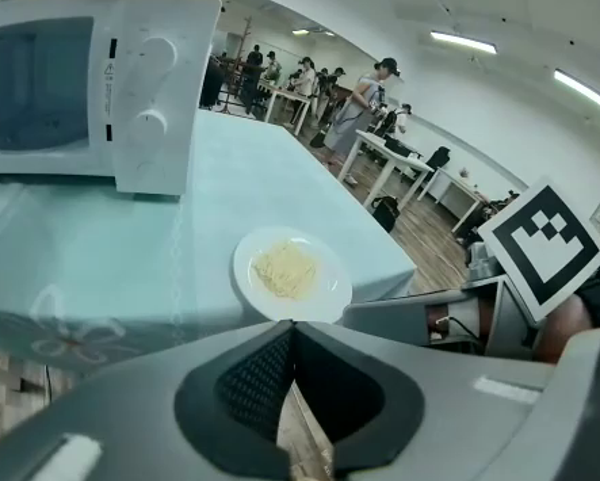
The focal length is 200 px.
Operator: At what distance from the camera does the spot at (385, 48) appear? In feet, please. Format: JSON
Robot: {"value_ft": 10.1}
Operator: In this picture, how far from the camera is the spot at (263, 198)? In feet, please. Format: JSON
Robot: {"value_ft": 1.2}
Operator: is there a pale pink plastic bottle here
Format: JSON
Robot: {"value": false}
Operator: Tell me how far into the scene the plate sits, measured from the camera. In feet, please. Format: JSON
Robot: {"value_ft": 0.8}
